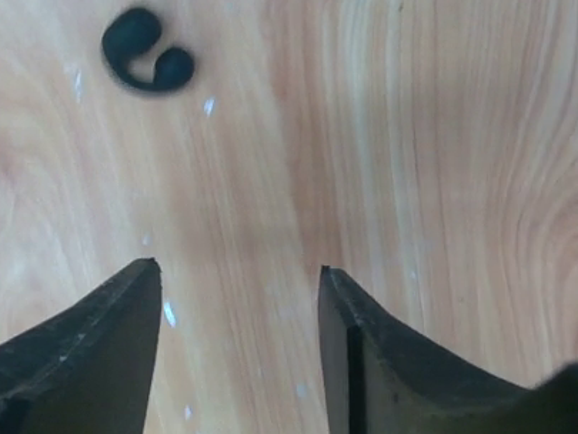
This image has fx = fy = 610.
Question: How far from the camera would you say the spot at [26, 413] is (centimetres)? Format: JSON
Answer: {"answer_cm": 7.0}

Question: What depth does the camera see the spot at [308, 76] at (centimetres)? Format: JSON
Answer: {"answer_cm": 18.8}

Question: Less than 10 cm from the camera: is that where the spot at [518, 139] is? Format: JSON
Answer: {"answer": false}

